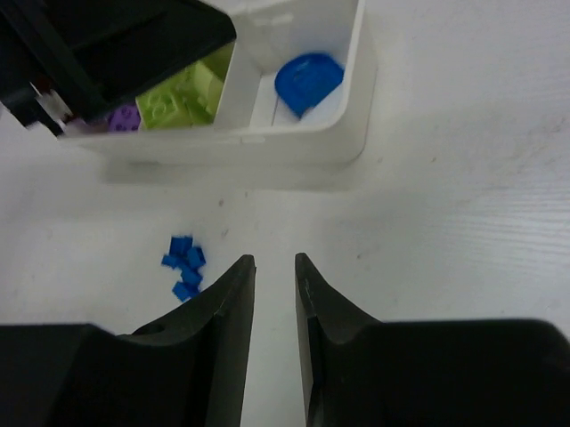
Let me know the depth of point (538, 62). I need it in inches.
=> 7.6 in
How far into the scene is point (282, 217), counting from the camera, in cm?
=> 25.1 cm
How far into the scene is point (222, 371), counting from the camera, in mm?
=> 87 mm
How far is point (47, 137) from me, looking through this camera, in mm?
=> 471 mm
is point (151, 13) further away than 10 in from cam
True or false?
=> False
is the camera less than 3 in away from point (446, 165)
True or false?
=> False
